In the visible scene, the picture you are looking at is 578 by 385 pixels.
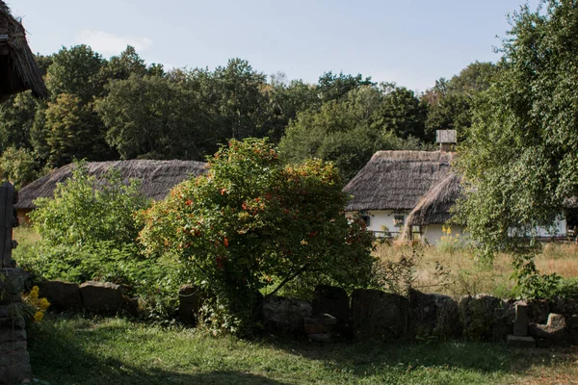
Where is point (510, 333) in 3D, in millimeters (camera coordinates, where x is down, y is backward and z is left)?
(2052, -8820, -3215)

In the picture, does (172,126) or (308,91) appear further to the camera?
(308,91)

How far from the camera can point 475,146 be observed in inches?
473

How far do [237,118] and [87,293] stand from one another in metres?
35.5

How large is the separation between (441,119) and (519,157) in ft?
117

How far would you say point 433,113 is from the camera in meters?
45.5

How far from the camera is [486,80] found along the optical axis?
11.0 metres

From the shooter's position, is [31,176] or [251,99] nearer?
[31,176]

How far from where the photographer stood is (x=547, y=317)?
8898 millimetres

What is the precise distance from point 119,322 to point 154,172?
19.4m

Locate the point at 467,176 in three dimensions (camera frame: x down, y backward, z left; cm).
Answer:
(-33, -1278, -377)

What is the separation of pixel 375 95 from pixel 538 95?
4203 cm

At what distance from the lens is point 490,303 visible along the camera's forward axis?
901cm

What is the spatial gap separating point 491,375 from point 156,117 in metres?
34.4

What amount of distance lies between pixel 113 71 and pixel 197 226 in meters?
38.6

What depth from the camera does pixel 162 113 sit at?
39188mm

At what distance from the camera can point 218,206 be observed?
360 inches

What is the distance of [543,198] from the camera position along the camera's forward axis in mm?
9656

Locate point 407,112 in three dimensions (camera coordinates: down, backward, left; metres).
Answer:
(-6.15, -46.34, -9.02)

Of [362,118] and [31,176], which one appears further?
[362,118]

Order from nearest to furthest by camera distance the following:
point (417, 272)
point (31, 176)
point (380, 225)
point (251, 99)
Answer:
point (417, 272)
point (380, 225)
point (31, 176)
point (251, 99)

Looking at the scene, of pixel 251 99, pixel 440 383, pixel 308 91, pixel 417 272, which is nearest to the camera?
pixel 440 383

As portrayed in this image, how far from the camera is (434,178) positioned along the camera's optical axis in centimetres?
2870
